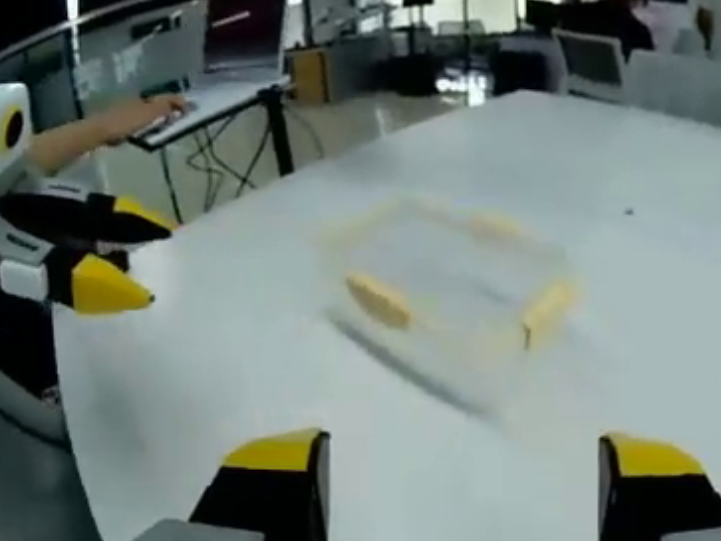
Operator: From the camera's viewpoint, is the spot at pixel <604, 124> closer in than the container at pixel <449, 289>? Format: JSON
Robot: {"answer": false}
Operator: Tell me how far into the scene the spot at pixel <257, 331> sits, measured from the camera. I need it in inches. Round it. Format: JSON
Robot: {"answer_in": 14}
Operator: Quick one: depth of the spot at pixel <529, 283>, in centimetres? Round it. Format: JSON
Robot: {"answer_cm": 35}
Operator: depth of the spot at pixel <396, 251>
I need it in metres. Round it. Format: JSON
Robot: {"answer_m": 0.43}
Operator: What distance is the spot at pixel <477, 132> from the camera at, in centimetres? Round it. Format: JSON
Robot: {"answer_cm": 74}
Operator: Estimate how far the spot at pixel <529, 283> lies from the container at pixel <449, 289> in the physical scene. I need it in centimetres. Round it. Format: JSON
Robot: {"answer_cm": 7}
